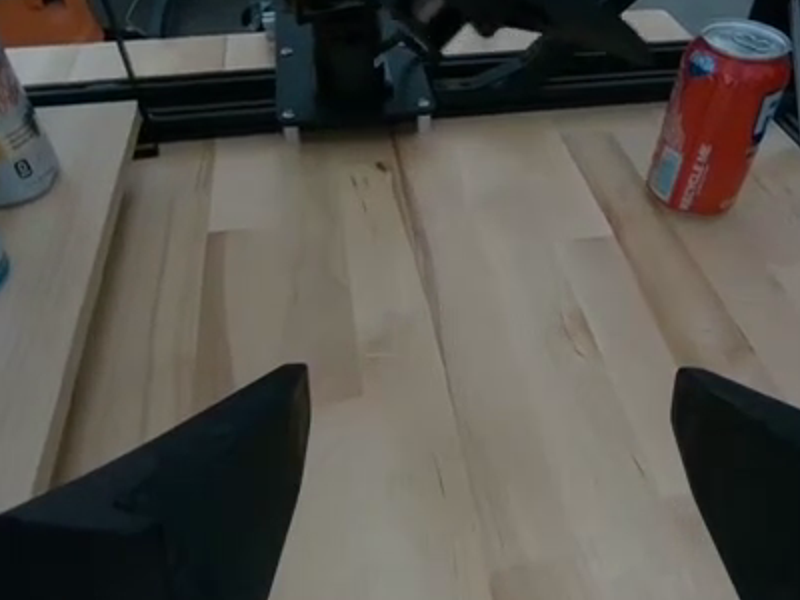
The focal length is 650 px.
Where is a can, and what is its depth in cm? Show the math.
Position in the image: (737, 65)
Edges: (687, 211), (751, 21)
Size in pixels = sqrt((751 - 687)^2 + (211 - 21)^2) = 200 px
Physical size ≈ 12.7 cm
Distance from the camera = focal length * physical size / size in pixels = 650 * 12.7 / 200 = 41.3 cm
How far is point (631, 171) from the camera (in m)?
0.505
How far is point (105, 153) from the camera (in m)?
0.431
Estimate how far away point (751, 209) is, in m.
0.476
